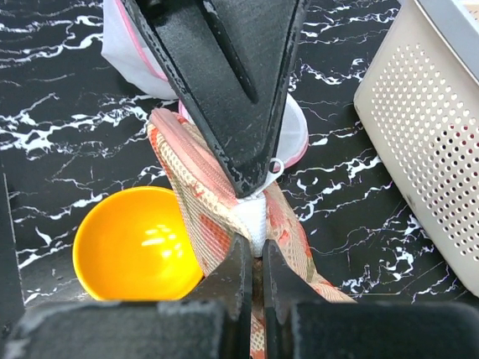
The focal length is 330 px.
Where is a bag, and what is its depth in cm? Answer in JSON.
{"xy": [262, 216], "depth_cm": 13.0}
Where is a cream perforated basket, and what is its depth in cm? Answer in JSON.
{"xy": [440, 99], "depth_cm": 32.9}
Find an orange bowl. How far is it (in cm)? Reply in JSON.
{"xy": [133, 253], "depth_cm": 30.5}
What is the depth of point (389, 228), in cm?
40.3
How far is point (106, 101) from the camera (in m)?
0.403
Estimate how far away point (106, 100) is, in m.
0.404
